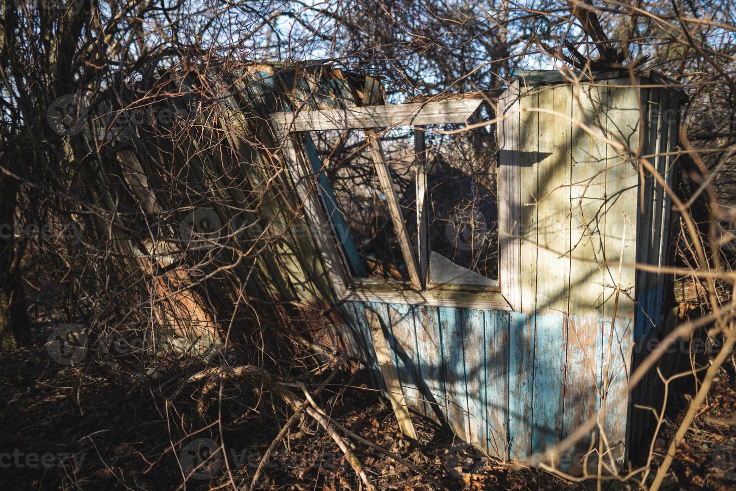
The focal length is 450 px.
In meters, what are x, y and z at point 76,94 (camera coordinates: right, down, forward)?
(-2.44, -1.26, 3.73)

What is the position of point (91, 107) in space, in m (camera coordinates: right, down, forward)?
(-2.21, -1.11, 3.58)

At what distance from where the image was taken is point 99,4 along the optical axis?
3.98 metres

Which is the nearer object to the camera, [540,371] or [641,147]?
[641,147]

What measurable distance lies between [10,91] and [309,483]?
3991 mm

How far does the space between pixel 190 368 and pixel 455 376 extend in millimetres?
2270

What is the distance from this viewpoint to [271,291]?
168 inches

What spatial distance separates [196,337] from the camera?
16.1ft

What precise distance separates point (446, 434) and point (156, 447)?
2.41 metres

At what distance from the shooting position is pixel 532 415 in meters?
3.34

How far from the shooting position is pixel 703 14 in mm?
2719

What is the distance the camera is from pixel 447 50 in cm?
536

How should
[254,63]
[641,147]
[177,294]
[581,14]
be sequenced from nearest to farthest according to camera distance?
1. [641,147]
2. [581,14]
3. [254,63]
4. [177,294]

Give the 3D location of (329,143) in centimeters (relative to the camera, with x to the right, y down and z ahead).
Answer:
(-46, -123, 538)

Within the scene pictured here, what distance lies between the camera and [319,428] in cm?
385

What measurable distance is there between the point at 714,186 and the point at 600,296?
2665 mm

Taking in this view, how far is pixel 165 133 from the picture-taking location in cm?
381

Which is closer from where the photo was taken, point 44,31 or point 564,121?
point 564,121

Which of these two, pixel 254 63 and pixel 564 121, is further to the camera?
pixel 254 63

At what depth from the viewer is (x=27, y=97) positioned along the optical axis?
12.5ft

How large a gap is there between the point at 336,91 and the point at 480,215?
2.10 m

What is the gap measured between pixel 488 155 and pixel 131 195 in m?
4.05

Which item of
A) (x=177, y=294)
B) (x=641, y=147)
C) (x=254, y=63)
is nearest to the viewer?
(x=641, y=147)
